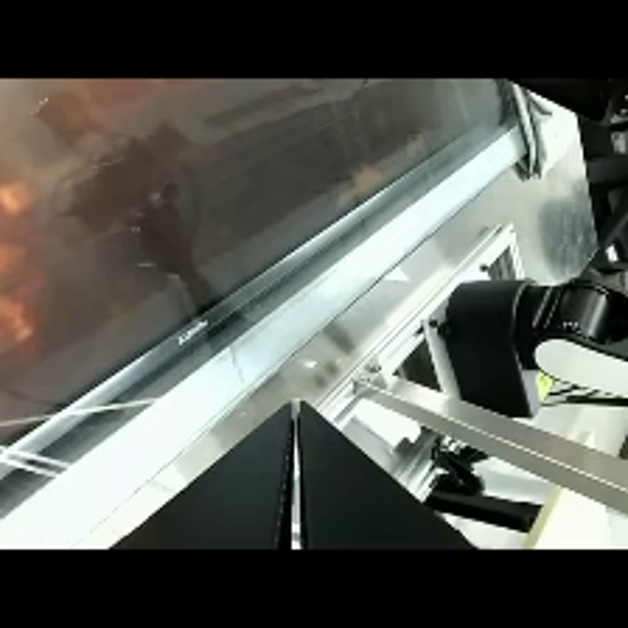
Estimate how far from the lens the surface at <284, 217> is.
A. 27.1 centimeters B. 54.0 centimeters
B.
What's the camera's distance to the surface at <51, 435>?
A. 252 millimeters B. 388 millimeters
B.
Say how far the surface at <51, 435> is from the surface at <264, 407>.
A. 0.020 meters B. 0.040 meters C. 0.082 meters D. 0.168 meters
D.
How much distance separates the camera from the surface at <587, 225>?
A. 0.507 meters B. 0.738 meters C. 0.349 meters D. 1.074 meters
D.
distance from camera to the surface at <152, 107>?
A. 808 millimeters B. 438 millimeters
B.
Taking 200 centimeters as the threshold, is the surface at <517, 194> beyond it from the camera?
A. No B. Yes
A.
